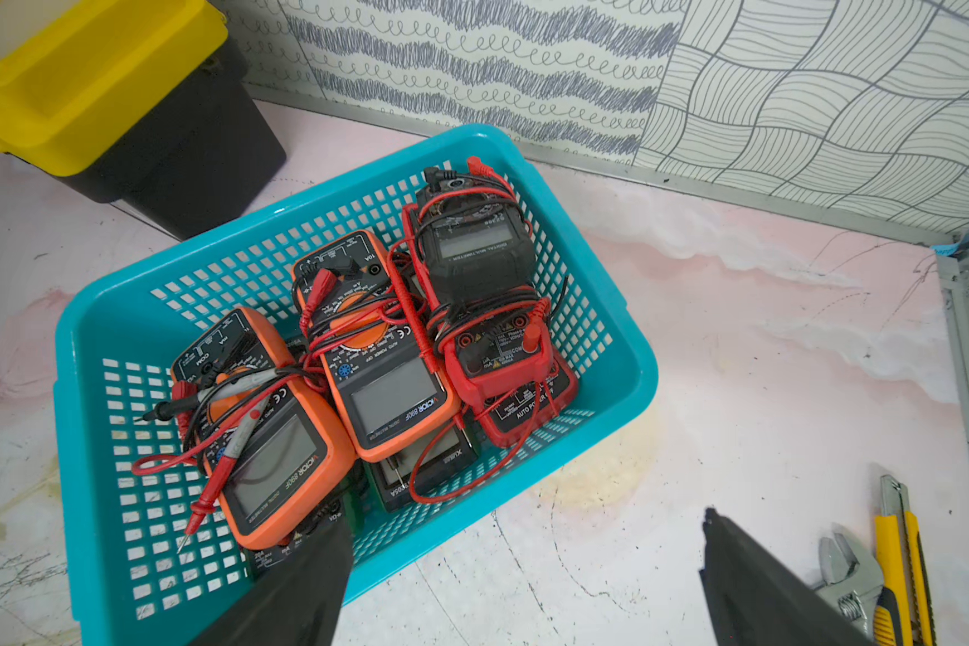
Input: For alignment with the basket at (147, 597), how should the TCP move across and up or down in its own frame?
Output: left by 22.0 centimeters, down by 14.3 centimeters
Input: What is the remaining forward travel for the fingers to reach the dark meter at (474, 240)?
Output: 17.0 centimeters
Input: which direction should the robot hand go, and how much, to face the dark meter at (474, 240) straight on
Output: left by 3.0 centimeters, up by 2.8 centimeters
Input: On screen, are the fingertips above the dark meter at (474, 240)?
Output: no
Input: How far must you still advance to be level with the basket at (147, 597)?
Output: 6.6 centimeters
